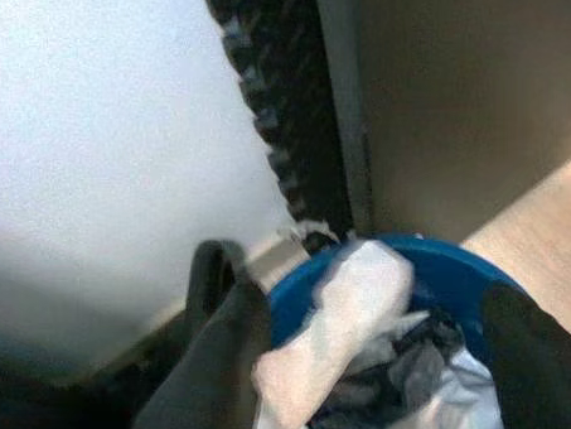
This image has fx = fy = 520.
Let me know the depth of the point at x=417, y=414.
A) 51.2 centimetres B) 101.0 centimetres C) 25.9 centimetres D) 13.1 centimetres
A
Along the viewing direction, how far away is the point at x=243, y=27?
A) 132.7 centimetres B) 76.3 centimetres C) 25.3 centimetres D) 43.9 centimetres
D
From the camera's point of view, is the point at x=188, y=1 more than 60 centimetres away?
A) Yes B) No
B
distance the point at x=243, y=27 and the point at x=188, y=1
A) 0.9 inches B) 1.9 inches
B
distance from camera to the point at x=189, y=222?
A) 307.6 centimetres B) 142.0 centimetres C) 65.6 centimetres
C
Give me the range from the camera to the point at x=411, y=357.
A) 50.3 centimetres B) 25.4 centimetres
A
